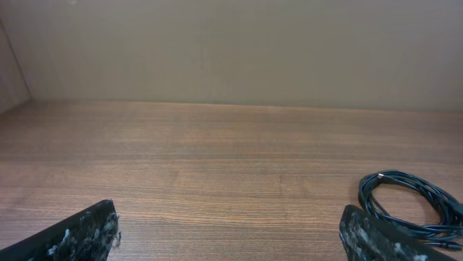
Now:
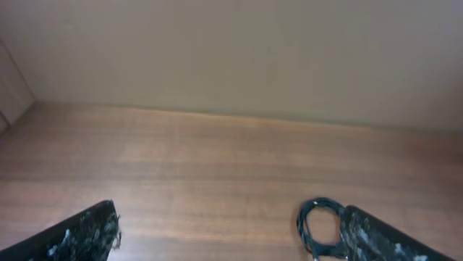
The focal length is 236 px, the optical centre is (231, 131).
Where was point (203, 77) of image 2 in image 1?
[216, 57]
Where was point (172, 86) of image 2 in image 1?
[181, 71]
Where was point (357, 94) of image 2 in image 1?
[396, 68]
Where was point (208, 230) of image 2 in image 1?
[228, 211]
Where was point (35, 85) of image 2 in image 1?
[33, 79]
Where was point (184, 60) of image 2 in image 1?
[194, 36]
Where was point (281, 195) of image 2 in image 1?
[328, 172]
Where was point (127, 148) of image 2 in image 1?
[124, 131]
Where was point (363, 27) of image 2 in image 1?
out of view
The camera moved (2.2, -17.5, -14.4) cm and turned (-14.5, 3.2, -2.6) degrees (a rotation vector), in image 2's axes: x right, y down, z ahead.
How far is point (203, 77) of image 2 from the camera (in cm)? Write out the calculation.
In image 1: (216, 57)
Lens distortion: small
Without the rotation = (216, 57) rotated by (14.5, -3.2, 2.6) degrees = (205, -18)
Shift in y = -18 − 77 = -95 px
Pixels from centre = -18 − 131 = -149 px
Depth = (focal length × move down − pixels from centre × move ahead) ÷ shift = (236 × (-17.5) − (-149) × (-14.4)) ÷ (-95) = (-4130 − 2145.6) ÷ (-95) = -6275.6 ÷ (-95) = 66.1 cm
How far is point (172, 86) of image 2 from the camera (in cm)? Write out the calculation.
In image 1: (181, 71)
Lens distortion: small
Without the rotation = (181, 71) rotated by (14.5, -3.2, 2.6) degrees = (165, -3)
Shift in y = -3 − 86 = -89 px
Pixels from centre = -3 − 131 = -134 px
Depth = (focal length × move down − pixels from centre × move ahead) ÷ shift = (236 × (-17.5) − (-134) × (-14.4)) ÷ (-89) = (-4130 − 1929.6) ÷ (-89) = -6059.6 ÷ (-89) = 68.1 cm
